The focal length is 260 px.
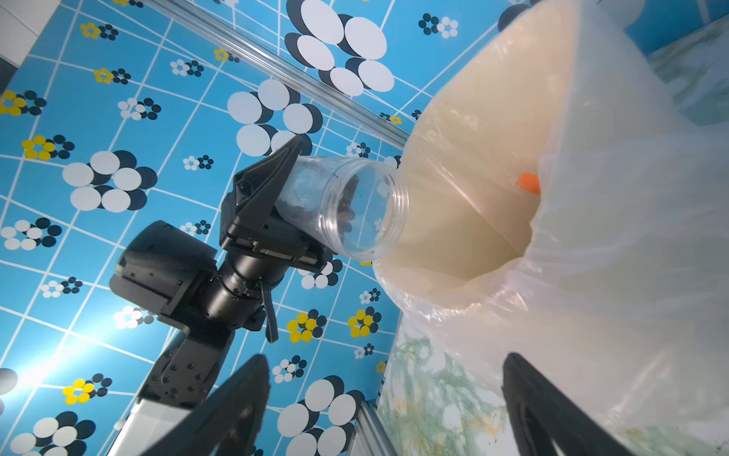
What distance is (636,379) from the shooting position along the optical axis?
4.30 inches

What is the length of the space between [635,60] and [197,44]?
2.712 feet

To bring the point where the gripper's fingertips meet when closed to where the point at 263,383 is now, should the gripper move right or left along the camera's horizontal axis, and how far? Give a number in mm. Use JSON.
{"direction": "left", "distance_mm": 42}

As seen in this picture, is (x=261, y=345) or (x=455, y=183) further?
(x=261, y=345)

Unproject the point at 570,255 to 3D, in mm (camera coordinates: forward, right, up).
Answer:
(105, 79, -13)

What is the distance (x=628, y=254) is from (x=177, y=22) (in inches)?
35.33

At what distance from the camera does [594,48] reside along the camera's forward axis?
13.0 centimetres

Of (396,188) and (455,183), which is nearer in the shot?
(396,188)

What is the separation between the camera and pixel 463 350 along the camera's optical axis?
16.2 cm

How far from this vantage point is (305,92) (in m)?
0.709

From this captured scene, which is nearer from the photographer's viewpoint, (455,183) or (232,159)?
(455,183)

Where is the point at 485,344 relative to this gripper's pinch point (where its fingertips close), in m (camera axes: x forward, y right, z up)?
(0.047, 0.059, -0.012)

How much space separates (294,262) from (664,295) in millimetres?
242

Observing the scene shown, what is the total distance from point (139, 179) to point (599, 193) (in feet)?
2.620

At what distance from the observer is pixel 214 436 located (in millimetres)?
66

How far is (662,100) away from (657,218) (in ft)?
0.208

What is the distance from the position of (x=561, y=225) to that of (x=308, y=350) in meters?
0.706

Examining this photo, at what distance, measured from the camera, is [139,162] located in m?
0.579

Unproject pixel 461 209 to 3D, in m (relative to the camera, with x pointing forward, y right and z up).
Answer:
(0.321, 0.104, 0.016)

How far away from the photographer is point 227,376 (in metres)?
0.616

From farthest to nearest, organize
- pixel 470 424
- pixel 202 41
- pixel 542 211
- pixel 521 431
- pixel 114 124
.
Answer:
pixel 202 41 > pixel 114 124 > pixel 470 424 > pixel 542 211 > pixel 521 431

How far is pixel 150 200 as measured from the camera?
0.585 meters

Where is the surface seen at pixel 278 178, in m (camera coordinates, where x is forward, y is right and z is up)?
(0.210, -0.083, 0.035)

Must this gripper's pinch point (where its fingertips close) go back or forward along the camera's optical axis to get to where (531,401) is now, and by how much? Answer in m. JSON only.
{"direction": "back", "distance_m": 0.019}

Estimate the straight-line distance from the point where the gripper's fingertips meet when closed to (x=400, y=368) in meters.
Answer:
0.577

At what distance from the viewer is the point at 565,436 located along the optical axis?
63 millimetres

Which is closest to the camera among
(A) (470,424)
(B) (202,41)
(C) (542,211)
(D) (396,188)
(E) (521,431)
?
(E) (521,431)
